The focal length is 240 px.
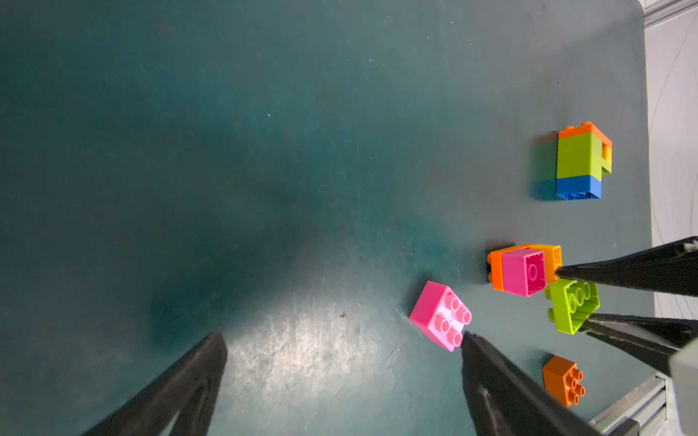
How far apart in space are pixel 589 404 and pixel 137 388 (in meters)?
0.48

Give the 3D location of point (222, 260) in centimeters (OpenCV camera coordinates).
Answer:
(-6.0, 2.2, 11.9)

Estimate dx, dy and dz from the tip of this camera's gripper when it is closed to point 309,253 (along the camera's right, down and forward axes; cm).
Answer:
(-2.1, -2.8, 4.5)

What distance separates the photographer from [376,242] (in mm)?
162

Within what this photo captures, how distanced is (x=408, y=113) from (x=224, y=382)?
189 mm

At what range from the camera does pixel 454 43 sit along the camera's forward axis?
208 millimetres

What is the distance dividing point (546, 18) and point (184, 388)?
0.45 metres

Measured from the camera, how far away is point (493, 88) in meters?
0.23

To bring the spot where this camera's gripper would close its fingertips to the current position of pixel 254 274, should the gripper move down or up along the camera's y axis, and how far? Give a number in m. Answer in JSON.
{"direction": "up", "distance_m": 0.020}

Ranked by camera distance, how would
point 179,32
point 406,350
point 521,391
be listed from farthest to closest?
point 406,350 → point 179,32 → point 521,391

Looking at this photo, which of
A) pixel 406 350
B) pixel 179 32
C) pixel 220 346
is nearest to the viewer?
pixel 220 346

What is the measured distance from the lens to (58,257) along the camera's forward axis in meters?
0.09

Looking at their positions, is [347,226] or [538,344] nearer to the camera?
[347,226]

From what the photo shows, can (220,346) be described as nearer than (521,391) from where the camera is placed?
No

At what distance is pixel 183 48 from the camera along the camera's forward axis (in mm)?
114

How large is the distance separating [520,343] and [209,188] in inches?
11.78

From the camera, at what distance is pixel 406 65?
181 millimetres

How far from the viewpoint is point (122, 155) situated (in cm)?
10.2

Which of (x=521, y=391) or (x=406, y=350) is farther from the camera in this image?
(x=406, y=350)

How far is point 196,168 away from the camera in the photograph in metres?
0.12

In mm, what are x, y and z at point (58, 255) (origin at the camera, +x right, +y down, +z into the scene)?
(-109, 16, 92)

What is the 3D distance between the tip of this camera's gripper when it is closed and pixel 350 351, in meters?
0.06

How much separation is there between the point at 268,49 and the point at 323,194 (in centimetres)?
8.0

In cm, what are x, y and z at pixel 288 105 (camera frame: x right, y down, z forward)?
(-3.2, -5.6, 13.7)

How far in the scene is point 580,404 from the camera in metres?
0.30

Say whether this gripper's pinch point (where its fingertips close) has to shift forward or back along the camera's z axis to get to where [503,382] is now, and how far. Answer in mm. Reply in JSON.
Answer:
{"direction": "back", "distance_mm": 24}

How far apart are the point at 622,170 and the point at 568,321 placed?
39.6 cm
